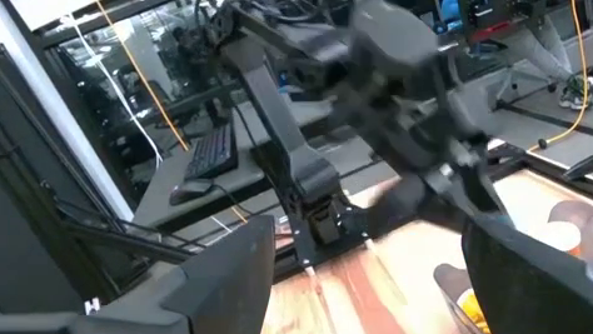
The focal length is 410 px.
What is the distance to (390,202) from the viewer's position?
36.4cm

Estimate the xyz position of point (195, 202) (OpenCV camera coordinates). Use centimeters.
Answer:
(-24.5, 8.6, 103.1)

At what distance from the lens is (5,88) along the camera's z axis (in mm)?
2963

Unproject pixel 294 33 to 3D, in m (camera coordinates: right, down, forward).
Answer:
(-0.001, -0.157, 0.475)

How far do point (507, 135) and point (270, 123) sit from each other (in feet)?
8.37

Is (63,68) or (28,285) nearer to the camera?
(28,285)

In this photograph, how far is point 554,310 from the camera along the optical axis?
0.07 metres

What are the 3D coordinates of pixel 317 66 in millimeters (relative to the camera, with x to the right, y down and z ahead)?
(23, -105, 423)

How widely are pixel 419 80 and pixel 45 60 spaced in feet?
12.66

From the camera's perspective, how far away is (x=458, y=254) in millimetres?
563

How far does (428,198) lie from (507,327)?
26.8 centimetres

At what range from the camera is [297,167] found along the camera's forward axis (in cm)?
63.3

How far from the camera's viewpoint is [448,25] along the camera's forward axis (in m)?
2.62

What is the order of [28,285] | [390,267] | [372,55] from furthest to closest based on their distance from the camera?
[28,285] > [390,267] > [372,55]

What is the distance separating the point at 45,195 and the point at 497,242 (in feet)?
2.13

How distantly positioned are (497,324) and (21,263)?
3.02 meters

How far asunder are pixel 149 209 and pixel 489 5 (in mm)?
2028

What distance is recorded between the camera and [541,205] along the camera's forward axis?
1.898 ft

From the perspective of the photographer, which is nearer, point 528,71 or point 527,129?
point 527,129

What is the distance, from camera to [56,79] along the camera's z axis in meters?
3.47

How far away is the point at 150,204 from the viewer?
44.72 inches

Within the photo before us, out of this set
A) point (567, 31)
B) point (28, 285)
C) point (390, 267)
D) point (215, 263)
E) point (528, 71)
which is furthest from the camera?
point (528, 71)

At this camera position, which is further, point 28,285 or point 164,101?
point 164,101
